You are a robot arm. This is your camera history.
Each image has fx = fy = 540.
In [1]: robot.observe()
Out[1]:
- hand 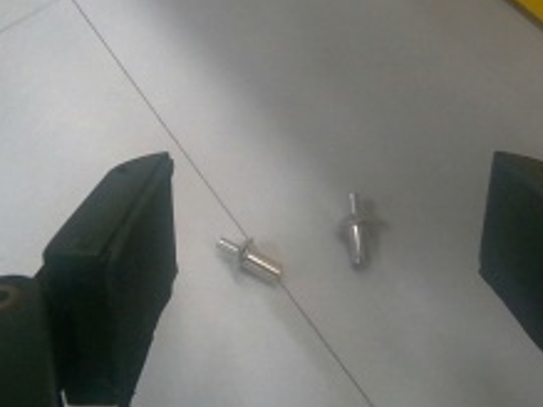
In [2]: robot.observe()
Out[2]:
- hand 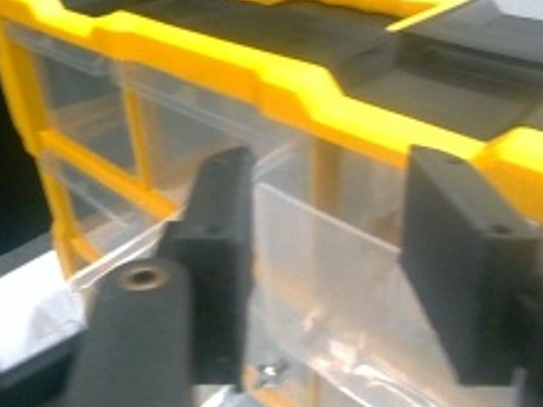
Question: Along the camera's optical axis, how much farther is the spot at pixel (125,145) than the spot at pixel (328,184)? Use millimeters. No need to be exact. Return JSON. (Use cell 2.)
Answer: {"answer_mm": 111}

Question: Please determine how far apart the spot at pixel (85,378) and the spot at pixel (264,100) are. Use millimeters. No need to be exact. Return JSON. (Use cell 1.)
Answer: {"answer_mm": 96}

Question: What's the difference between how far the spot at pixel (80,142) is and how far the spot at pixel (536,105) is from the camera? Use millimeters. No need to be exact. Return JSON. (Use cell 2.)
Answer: {"answer_mm": 180}

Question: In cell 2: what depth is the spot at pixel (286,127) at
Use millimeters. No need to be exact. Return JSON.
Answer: {"answer_mm": 191}

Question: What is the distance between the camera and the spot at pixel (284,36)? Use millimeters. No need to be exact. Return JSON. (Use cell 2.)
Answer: {"answer_mm": 213}

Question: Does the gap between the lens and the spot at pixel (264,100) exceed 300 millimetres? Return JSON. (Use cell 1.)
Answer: {"answer": false}

